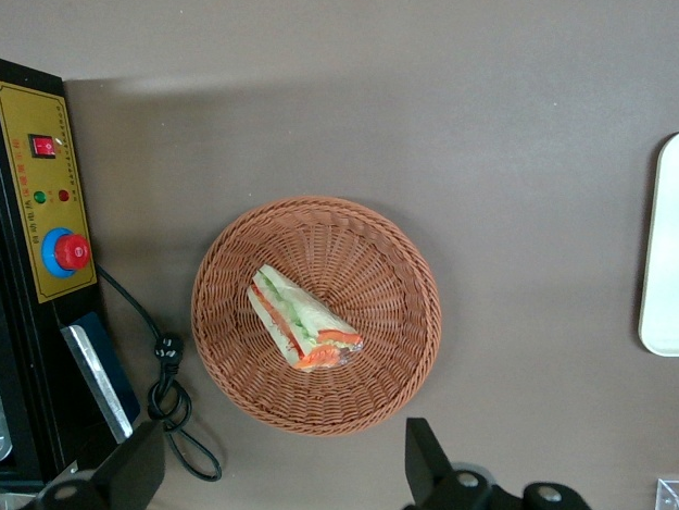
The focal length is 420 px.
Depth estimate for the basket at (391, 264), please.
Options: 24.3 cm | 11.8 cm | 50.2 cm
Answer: 50.2 cm
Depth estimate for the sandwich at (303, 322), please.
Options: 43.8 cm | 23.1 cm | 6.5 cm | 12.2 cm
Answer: 43.8 cm
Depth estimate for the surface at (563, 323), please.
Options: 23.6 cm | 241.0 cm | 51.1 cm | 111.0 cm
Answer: 51.1 cm
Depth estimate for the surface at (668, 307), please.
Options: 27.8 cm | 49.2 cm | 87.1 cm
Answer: 49.2 cm
